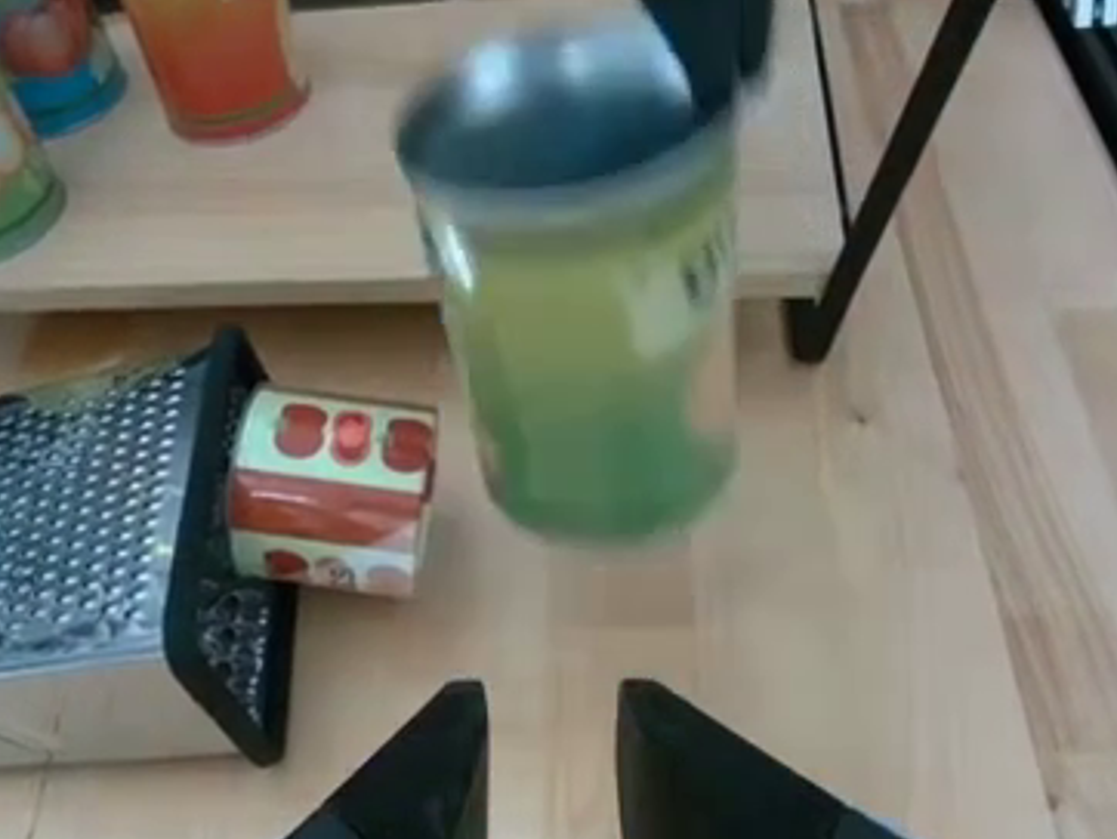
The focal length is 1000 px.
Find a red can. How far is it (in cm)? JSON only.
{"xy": [331, 488], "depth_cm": 29.6}
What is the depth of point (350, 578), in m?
0.312
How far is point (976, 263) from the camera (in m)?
0.401
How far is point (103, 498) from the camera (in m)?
0.291
